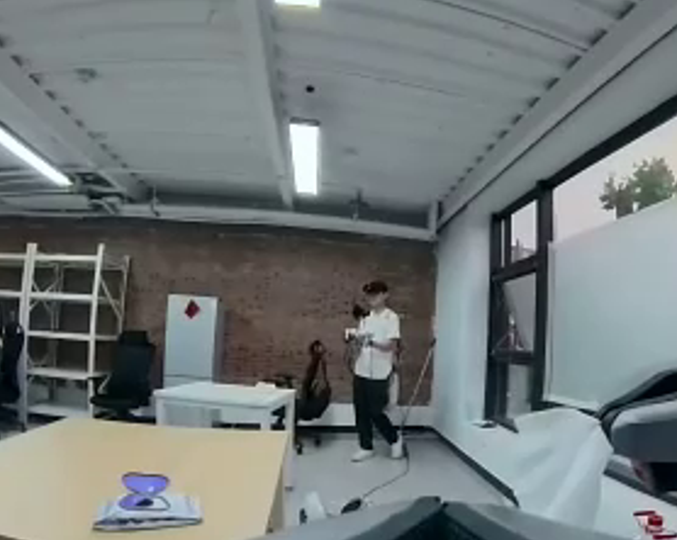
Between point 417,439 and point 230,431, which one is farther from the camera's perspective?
point 417,439

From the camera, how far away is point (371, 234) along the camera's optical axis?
15.873 feet

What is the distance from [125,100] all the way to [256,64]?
57.24 inches

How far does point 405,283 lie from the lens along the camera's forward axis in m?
4.75

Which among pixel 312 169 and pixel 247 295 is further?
pixel 247 295

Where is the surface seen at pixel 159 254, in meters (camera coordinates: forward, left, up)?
(4.685, 2.266, 0.232)

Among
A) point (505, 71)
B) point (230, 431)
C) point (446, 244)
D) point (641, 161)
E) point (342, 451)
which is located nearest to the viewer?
point (230, 431)

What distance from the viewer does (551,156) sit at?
2469mm

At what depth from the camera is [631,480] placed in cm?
141.5

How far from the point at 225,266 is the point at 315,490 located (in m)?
2.96

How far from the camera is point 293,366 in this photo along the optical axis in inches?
177.85

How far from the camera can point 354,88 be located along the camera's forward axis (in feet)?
8.44

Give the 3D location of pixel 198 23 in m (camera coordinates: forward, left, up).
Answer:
(2.054, 0.886, 1.465)

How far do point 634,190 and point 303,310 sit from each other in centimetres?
376.7

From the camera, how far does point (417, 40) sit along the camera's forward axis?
2.01 metres

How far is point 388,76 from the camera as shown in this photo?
2388mm

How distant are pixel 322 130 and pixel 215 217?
1.92 metres

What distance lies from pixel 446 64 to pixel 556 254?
5.400 ft

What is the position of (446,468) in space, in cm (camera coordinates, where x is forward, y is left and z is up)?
(301.6, -95.4, -186.9)

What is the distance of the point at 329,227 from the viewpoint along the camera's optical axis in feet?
15.02

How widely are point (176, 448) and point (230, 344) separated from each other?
339.7 cm

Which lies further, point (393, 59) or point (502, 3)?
point (393, 59)

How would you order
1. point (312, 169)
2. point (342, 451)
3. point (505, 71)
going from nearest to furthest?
point (505, 71) < point (312, 169) < point (342, 451)
